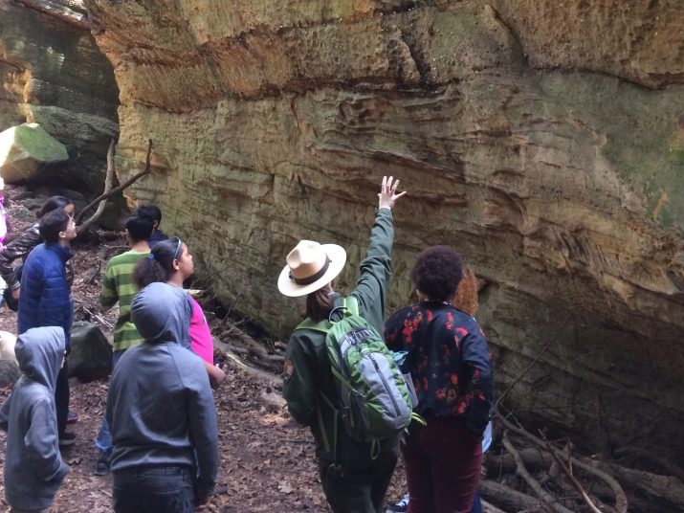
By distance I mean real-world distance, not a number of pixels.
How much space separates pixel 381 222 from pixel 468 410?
3.55 ft

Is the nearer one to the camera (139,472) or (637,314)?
(139,472)

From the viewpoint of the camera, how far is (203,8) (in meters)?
7.61

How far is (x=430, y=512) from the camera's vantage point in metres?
3.57

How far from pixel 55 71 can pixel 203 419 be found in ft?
43.7

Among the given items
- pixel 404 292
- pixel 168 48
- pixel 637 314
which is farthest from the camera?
pixel 168 48

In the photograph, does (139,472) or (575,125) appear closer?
(139,472)

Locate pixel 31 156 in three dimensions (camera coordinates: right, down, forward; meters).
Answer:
(-6.00, -1.93, 13.02)

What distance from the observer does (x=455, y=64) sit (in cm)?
477

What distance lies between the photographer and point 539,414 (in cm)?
516

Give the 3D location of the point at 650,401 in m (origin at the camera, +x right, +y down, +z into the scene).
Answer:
(2.17, 1.02, 4.68)

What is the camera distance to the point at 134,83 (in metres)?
10.5

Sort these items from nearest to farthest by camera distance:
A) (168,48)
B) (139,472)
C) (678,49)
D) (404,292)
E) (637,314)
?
(139,472)
(678,49)
(637,314)
(404,292)
(168,48)

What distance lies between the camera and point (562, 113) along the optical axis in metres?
4.11

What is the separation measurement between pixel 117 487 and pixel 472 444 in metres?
1.67

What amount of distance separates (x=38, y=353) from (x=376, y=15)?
346 cm

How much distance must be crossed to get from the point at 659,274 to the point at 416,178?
2.15m

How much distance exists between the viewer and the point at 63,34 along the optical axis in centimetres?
1418

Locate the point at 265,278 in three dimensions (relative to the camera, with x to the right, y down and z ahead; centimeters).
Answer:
(-92, 26, 808)

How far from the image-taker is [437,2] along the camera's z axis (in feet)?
15.8

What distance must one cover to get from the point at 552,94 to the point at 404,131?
140 cm

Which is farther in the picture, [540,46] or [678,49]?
[540,46]

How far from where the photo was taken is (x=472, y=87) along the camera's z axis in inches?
182
